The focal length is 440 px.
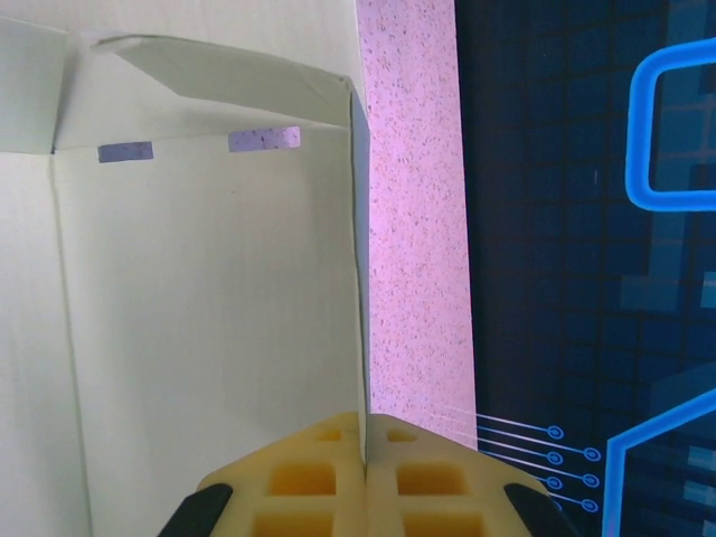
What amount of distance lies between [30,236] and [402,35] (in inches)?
10.88

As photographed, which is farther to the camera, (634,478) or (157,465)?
(634,478)

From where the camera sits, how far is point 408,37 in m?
0.33

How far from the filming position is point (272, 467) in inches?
2.76

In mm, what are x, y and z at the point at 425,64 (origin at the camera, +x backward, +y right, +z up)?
(-357, 54, 171)

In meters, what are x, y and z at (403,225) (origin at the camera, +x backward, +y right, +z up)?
(-0.341, 0.034, 0.037)

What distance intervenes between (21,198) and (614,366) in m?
0.50

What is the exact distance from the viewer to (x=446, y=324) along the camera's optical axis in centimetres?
43.1

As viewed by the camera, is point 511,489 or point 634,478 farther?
point 634,478

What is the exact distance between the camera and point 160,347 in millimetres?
176

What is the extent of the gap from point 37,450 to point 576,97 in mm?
450

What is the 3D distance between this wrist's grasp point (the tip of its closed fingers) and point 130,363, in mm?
122

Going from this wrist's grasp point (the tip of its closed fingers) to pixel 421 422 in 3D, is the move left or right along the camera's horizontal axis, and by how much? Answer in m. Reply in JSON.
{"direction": "right", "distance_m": 0.054}

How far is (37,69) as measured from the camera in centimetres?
14.0

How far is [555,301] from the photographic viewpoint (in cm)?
46.0

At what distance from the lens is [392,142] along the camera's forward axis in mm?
319

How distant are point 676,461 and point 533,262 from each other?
25.2 cm

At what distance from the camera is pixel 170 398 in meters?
0.18

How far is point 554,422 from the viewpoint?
50.3 cm

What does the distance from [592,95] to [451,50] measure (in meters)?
0.13

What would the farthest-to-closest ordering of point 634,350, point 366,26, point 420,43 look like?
point 634,350
point 420,43
point 366,26

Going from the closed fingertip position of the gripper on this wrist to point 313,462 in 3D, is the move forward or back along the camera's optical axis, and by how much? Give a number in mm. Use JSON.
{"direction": "back", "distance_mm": 21}

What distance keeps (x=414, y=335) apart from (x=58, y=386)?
0.871ft

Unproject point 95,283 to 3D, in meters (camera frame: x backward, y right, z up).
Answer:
(-0.166, -0.101, -0.004)

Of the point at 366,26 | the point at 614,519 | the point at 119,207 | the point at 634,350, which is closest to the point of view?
the point at 119,207

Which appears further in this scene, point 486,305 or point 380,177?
point 486,305

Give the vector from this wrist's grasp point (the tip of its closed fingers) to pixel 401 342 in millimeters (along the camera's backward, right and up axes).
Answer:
(-258, 32, -21)
